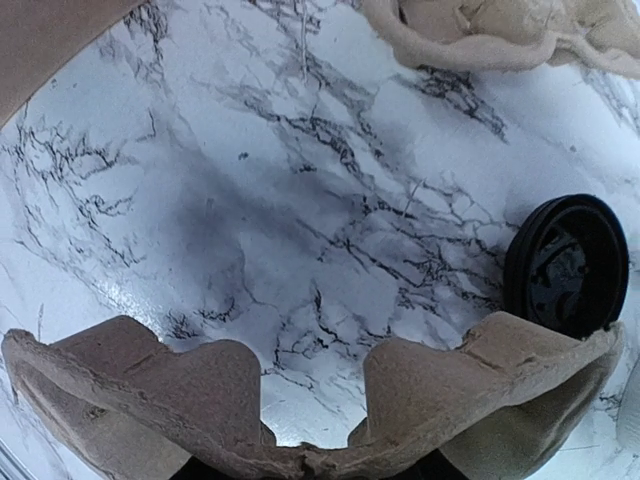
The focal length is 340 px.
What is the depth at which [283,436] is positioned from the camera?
16.0cm

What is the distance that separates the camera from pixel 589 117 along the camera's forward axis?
172mm

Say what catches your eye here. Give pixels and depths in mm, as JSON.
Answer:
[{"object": "round black lid", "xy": [567, 264], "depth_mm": 156}]

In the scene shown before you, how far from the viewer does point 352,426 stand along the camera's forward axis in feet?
0.53

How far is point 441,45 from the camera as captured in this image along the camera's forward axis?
11.7 cm

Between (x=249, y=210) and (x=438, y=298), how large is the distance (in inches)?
4.09

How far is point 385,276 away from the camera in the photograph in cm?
16.5

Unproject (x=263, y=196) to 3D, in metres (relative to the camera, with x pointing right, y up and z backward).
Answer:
(-0.023, 0.020, -0.164)

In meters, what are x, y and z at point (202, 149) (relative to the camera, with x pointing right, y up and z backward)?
(-0.055, 0.044, -0.164)

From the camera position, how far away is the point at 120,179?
16.2 centimetres

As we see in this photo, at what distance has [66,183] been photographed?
0.16 metres

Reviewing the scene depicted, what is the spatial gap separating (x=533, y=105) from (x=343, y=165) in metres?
0.13

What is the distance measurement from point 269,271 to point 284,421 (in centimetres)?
7.9

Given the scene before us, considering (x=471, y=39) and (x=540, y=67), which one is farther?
(x=540, y=67)

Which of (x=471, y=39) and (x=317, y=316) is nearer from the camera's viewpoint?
(x=471, y=39)

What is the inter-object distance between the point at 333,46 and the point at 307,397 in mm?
185

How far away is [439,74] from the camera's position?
16.9cm
